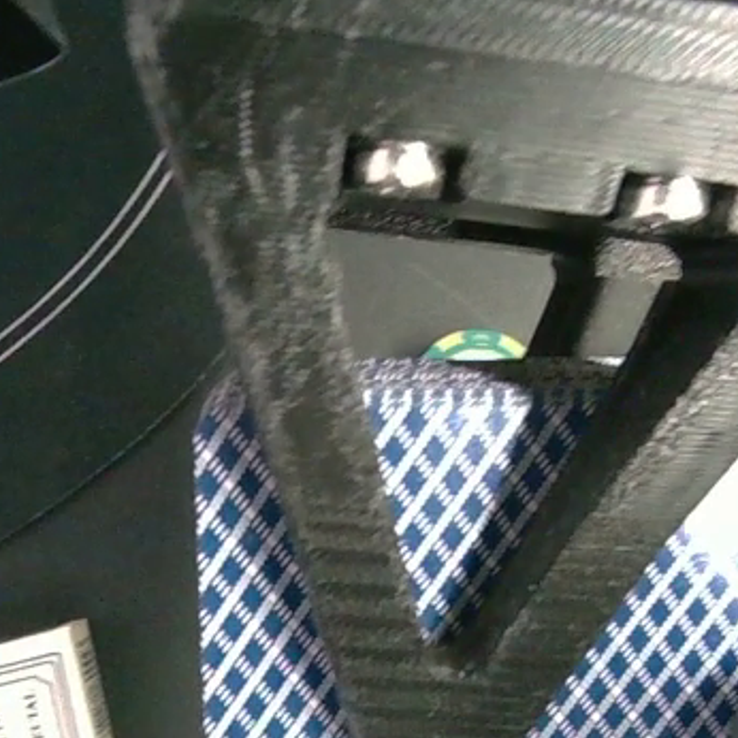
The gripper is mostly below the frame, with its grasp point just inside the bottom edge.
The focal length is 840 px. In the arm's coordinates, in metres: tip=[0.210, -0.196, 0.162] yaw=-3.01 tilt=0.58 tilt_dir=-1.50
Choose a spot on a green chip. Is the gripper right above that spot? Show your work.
Green chip: pixel (478, 344)
Going straight down, the gripper lands at: (350, 725)
Error right in the picture ~ 0.041 m
Error up in the picture ~ 0.078 m
Picture right, in the arm's axes = (cos(yaw), sin(yaw)) = (cos(-3.01), sin(-3.01)) = (-0.991, -0.131)
Picture up, in the arm's axes = (-sin(yaw), cos(yaw)) = (0.131, -0.991)
Move = error right * picture right + error up * picture up = 0.041 * (-0.991, -0.131) + 0.078 * (0.131, -0.991) = (-0.030, -0.083) m
Goal = tip + move = (0.210, -0.196) + (-0.030, -0.083) = (0.180, -0.279) m
Distance to move = sqrt((-0.030)**2 + (-0.083)**2) = 0.088 m
Lined up (within 0.02 m)? 0.088 >= 0.02, so no
